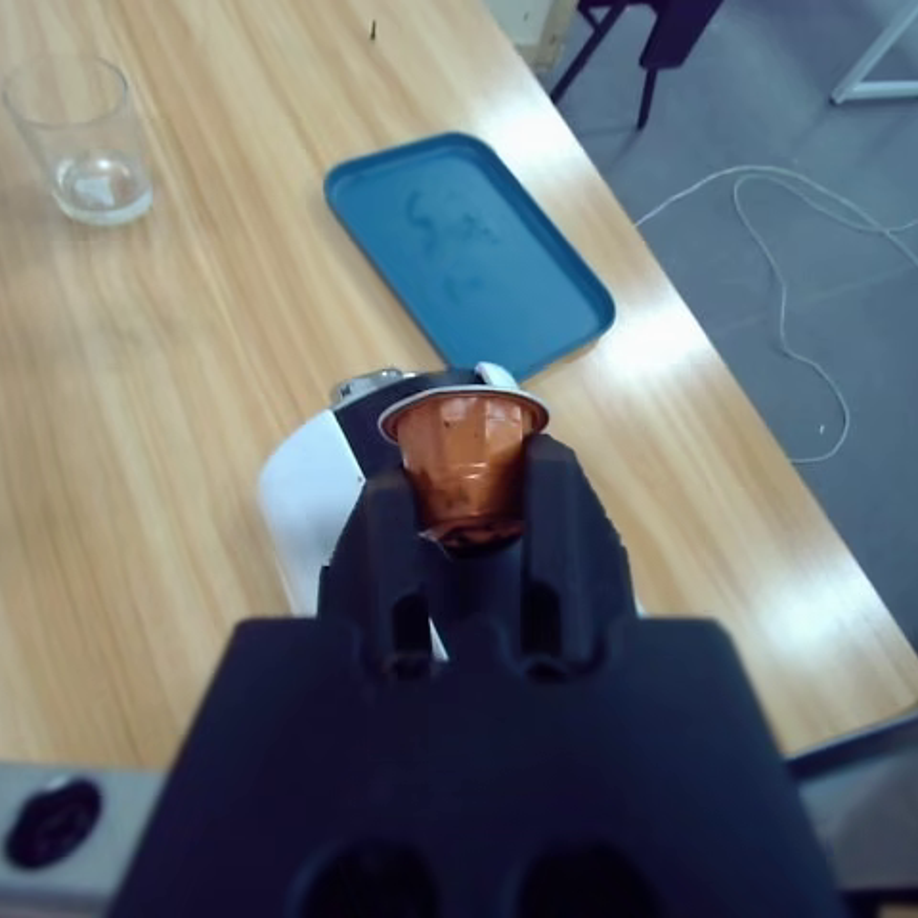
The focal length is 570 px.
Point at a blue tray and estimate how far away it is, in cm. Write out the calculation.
Pixel: (469, 253)
Opposite edges: (392, 148), (552, 361)
Span in the image = √((552 - 392)² + (361 - 148)²) = 266 px
Real span ≈ 23.9 cm
Distance = focal length · real span / span in the image = 570 · 23.9 / 266 = 51.2 cm
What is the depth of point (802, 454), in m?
1.501
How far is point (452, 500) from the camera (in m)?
0.108
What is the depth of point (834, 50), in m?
2.446
